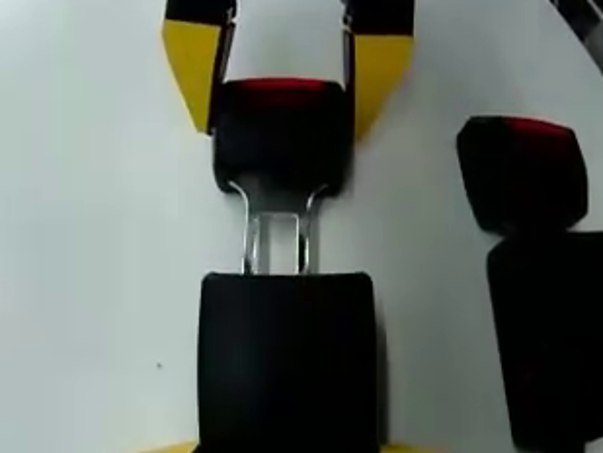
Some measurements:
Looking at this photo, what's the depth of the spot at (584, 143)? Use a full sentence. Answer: Relative to the camera, the spot at (584, 143) sits at a depth of 18.2 cm.
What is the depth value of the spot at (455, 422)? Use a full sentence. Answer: The z-distance from the camera to the spot at (455, 422) is 12.6 cm.
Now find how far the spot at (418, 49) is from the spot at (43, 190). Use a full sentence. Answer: The spot at (43, 190) and the spot at (418, 49) sit about 20.2 cm from each other.
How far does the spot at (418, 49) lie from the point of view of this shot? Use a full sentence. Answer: The spot at (418, 49) lies at roughly 20.4 cm from the camera.
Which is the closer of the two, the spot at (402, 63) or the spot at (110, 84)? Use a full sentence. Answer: Comparing the spot at (402, 63) with the spot at (110, 84), the nearer to the camera is the spot at (402, 63).
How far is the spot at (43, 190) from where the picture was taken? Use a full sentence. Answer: From the look of it, the spot at (43, 190) is 16.4 cm from the camera.
